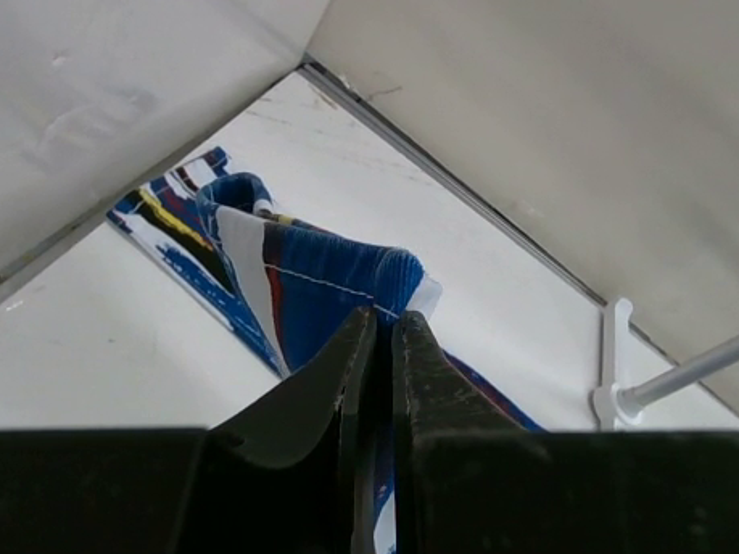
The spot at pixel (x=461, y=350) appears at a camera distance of 0.670 m.
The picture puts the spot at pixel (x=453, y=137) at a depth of 0.824 m.
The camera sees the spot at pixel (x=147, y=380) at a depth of 0.483 m.
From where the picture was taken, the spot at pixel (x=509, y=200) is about 0.851 m away.
